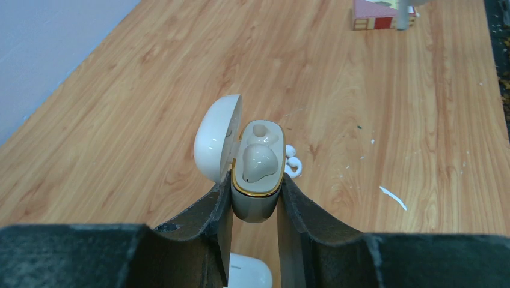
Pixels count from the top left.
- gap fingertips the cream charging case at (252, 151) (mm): 44
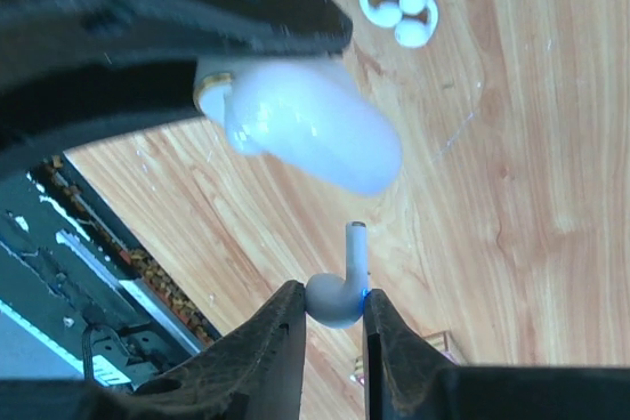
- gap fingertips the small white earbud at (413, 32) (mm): 158
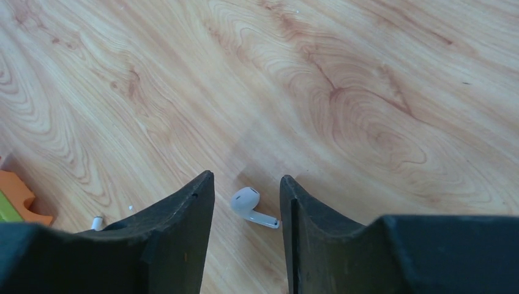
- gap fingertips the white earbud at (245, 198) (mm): 20
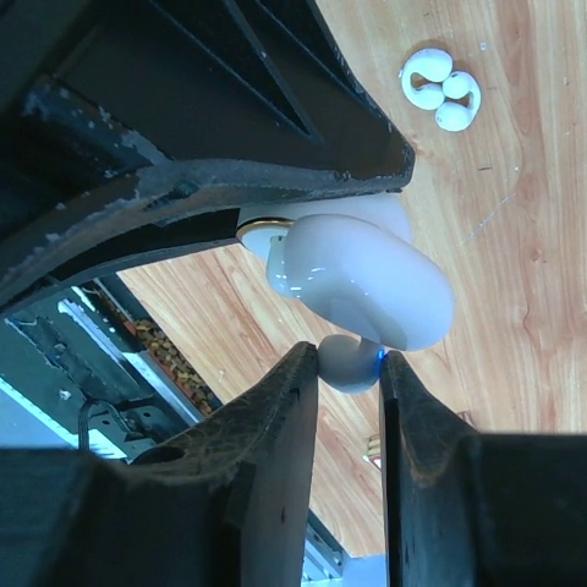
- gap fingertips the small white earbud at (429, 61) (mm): 158
